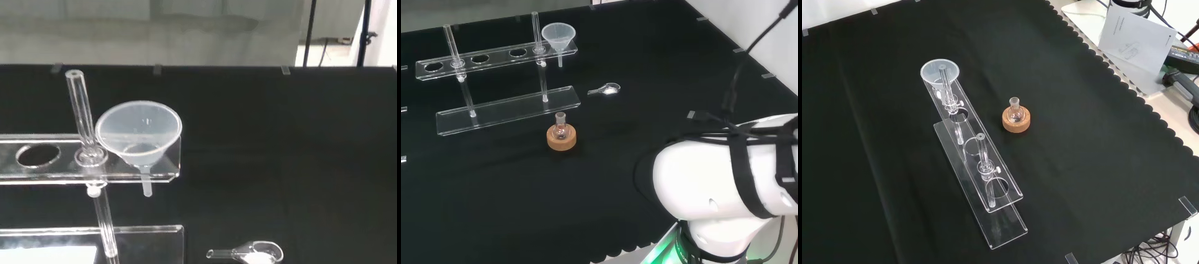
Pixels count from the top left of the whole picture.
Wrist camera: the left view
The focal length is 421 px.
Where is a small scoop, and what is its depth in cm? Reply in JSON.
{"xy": [252, 255], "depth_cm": 59.1}
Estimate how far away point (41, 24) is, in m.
1.384
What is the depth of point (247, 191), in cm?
70.3
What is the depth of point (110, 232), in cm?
55.4
